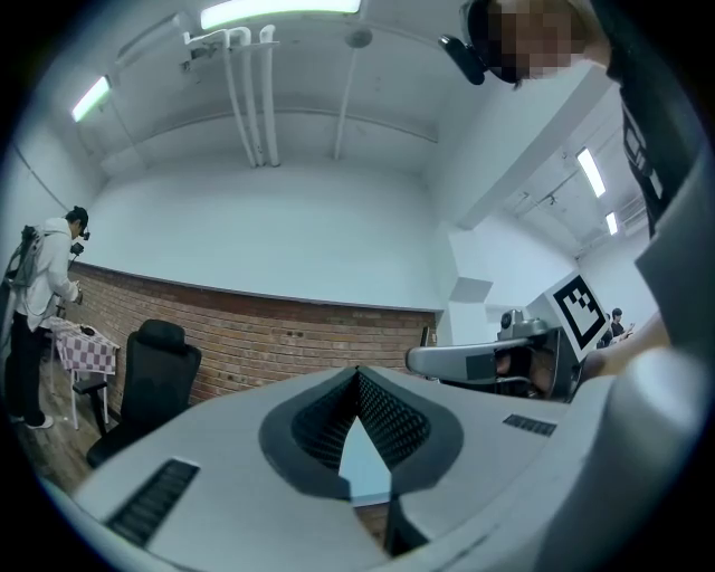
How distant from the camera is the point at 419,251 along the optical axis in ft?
4.416

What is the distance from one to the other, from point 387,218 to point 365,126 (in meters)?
1.018

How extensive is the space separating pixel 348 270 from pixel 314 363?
659 millimetres

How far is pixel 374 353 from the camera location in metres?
1.113

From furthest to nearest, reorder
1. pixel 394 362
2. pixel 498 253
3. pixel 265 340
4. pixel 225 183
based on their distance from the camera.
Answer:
pixel 498 253
pixel 225 183
pixel 394 362
pixel 265 340

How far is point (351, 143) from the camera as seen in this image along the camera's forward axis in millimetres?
1491

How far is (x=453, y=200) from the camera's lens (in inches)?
51.55

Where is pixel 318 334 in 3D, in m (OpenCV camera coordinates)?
(-0.263, 0.343, 1.089)

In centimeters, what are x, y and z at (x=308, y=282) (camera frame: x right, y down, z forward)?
(-31.9, -1.1, 106.6)

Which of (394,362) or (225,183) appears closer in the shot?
(394,362)

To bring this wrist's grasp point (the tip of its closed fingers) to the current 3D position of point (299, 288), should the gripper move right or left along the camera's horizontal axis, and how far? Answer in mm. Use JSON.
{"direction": "left", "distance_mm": 378}

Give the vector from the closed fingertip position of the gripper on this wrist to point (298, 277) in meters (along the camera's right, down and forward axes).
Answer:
(-0.394, -0.093, 0.952)

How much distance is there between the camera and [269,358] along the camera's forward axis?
0.968 metres

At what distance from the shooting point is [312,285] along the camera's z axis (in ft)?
3.486

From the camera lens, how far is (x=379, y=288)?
114.8cm

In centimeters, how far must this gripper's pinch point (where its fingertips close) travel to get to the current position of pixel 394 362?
115.2

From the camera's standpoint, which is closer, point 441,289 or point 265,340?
point 265,340

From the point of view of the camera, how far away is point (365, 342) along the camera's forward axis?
1.131 metres

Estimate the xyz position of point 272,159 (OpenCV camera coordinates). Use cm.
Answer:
(-85.3, -123.8, 133.8)

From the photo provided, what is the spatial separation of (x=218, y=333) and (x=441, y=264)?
173.2cm

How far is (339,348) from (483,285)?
1.175 meters

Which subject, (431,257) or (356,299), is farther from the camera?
(431,257)

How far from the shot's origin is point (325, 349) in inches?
41.82

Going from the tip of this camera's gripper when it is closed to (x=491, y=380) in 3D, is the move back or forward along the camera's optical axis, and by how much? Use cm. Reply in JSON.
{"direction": "back", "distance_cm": 1.8}

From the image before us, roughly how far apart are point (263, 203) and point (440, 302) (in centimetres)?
163.7

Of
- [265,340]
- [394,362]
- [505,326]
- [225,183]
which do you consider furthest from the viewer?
[225,183]

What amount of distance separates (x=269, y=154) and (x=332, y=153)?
684 millimetres
